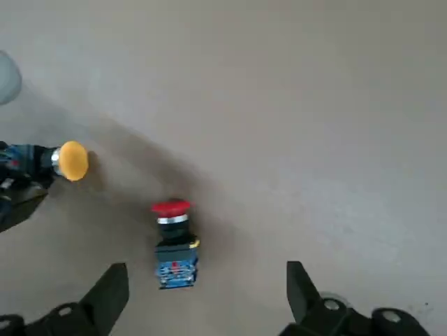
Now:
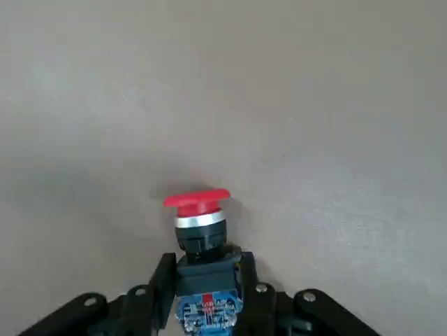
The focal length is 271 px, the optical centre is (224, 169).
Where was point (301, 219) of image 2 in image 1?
[238, 217]
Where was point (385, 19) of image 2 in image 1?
[294, 84]
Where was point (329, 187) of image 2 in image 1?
[256, 196]
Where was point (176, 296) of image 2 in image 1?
[156, 262]
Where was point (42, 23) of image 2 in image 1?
[73, 97]
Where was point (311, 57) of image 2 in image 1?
[245, 112]
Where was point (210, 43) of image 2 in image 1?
[179, 105]
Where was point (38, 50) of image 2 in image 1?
[71, 115]
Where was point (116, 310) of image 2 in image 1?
on the gripper
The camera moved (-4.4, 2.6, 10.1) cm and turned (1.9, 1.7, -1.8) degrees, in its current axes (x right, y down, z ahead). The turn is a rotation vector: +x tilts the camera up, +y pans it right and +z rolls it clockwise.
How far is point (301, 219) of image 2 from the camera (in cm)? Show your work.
Match in image 1: (238, 217)
Lens distortion: small
With the camera's turn undone = (238, 217) rotated by (-1.9, -1.7, 1.8) degrees = (228, 227)
Parallax in x = 228 - 301 = -73 px
Pixels from centre = 228 - 224 = 4 px
Depth = (focal length · move right - pixels from centre · move ahead) / parallax = (271 · (-4.4) - 4 · 10.1) / (-73) = (-1192.4 - 40.4) / (-73) = -1232.8 / (-73) = 16.9 cm
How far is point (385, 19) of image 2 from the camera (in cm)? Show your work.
Match in image 1: (294, 84)
Lens distortion: small
With the camera's turn undone = (294, 84) rotated by (-1.9, -1.7, 1.8) degrees = (287, 96)
Parallax in x = 287 - 385 = -98 px
Pixels from centre = 287 - 224 = 63 px
Depth = (focal length · move right - pixels from centre · move ahead) / parallax = (271 · (-4.4) - 63 · 10.1) / (-98) = (-1192.4 - 636.3) / (-98) = -1828.7 / (-98) = 18.7 cm
